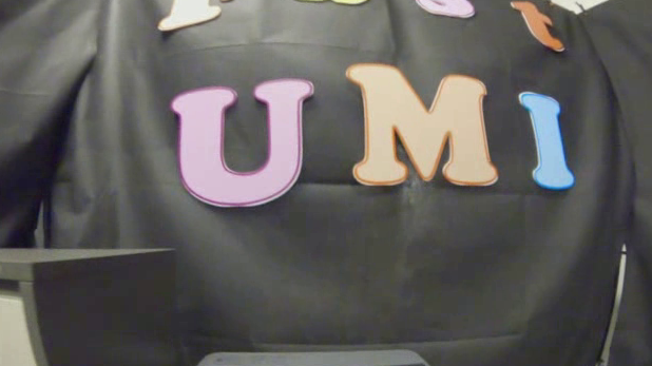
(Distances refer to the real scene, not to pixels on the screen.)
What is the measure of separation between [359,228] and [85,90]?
1.406 ft

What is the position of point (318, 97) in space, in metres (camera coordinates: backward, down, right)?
(-0.384, -0.112, -0.008)

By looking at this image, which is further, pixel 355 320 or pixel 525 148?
pixel 525 148

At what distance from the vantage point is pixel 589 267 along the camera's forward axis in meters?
0.34

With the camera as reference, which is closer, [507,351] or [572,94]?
[507,351]

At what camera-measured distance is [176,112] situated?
1.241 feet

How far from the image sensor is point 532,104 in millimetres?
398

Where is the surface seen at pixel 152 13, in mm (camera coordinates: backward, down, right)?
(-414, -311, -248)

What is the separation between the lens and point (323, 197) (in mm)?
354

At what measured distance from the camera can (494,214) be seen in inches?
14.03

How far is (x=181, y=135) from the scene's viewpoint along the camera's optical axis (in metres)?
0.37

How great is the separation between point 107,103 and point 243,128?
0.20m

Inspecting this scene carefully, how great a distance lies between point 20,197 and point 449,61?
56.0cm

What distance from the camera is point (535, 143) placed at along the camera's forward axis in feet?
1.26

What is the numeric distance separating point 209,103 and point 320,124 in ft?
0.43

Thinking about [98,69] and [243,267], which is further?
[98,69]

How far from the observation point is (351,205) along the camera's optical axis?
353 millimetres

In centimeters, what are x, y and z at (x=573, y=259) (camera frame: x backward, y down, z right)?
(-34.7, 9.1, 31.5)

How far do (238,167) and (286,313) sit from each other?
7.22 inches

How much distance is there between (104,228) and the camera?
343 mm

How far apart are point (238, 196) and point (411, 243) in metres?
0.19
